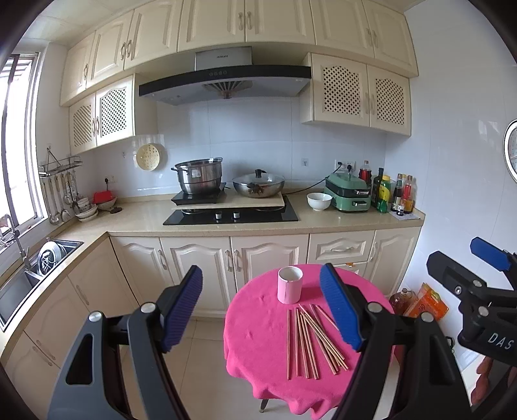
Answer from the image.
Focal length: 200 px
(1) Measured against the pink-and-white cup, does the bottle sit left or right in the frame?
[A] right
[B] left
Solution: A
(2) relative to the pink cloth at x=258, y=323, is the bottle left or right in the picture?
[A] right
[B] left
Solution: A
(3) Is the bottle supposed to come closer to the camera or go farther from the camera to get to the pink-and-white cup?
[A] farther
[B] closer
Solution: B
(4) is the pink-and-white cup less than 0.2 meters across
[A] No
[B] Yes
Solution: B
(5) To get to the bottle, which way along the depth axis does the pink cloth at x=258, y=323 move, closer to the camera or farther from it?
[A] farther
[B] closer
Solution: A
